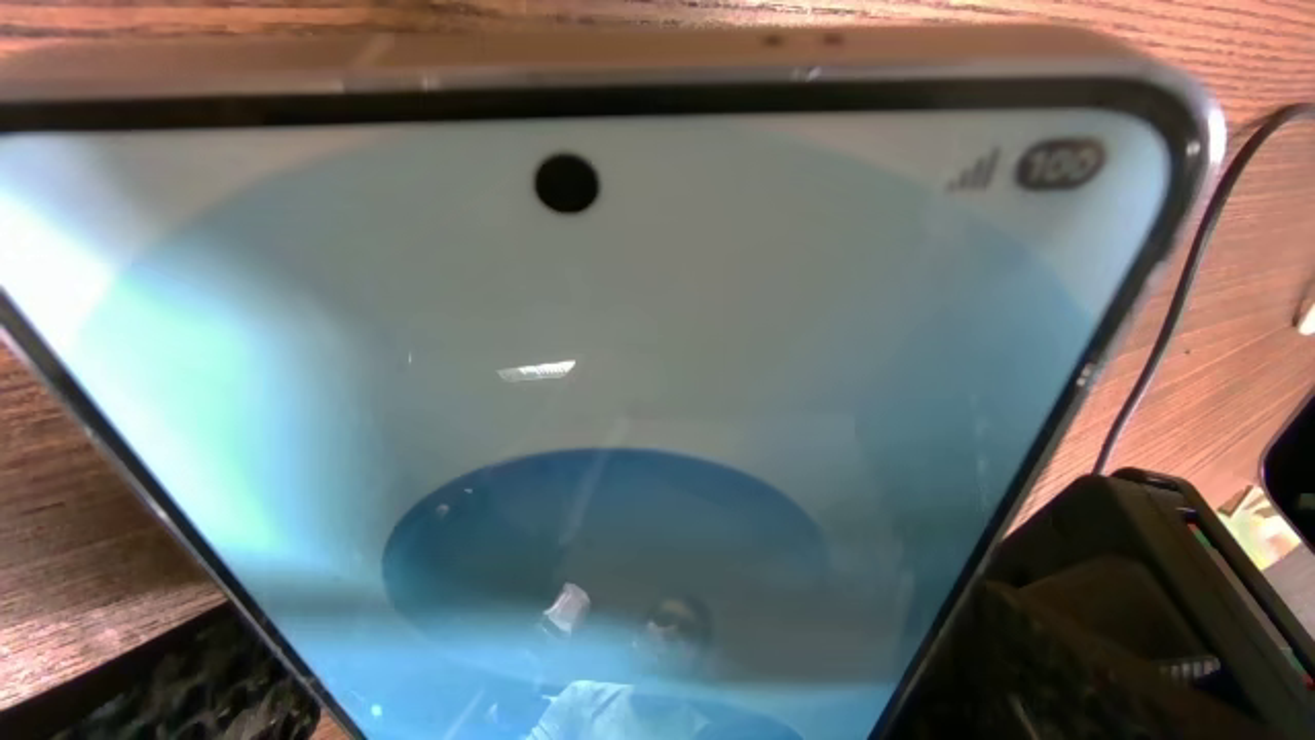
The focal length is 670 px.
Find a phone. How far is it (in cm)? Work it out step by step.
Pixel: (568, 338)
Opposite edges: (60, 393), (1089, 380)
Size in pixels = √((1089 − 60)² + (393 − 380)²) = 1029 px
Real size ≈ 7.9 cm
Distance from the camera = focal length × real size ÷ size in pixels = 670 × 7.9 ÷ 1029 = 5.1 cm
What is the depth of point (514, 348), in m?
0.05
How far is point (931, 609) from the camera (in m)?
0.07
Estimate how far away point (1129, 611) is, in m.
0.12
